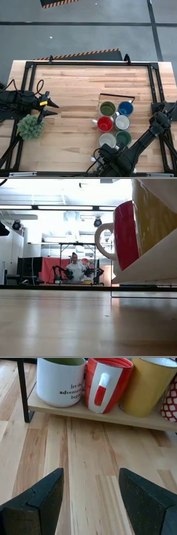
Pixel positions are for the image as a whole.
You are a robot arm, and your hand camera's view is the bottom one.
Horizontal alignment with the low wooden rack located at x=152, y=420 requires moving which way, left or right?
[A] right
[B] left
[A] right

40 cm forward along the gripper axis — would that still leave it short of the low wooden rack located at x=152, y=420?
[A] No
[B] Yes
[A] No

